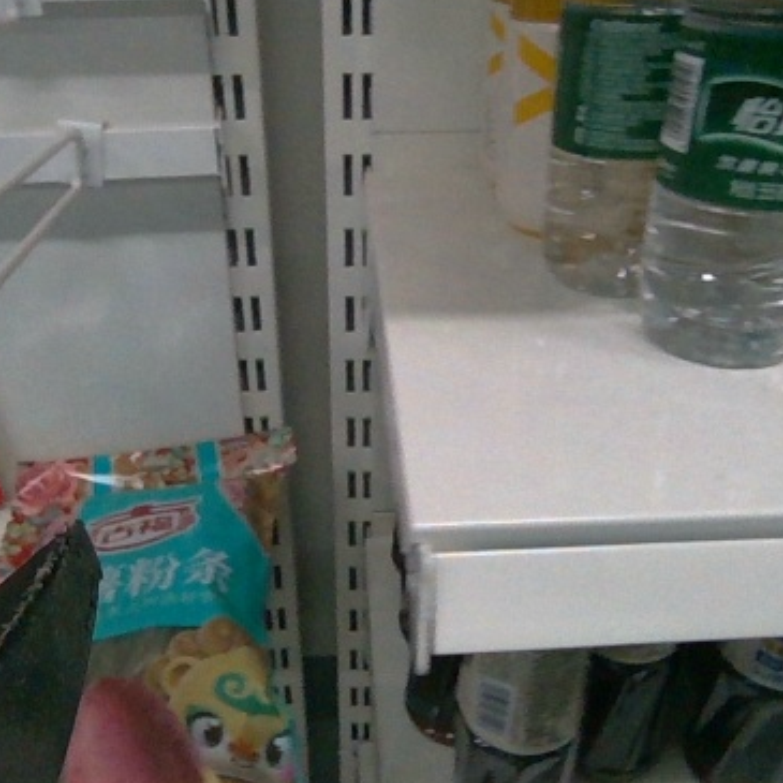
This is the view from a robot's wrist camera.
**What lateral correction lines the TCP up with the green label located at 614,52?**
8.6 centimetres to the right, more or less.

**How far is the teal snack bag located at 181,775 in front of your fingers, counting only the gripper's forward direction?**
About 17.1 centimetres.

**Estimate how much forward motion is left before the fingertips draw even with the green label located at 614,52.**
Close to 26.5 centimetres.

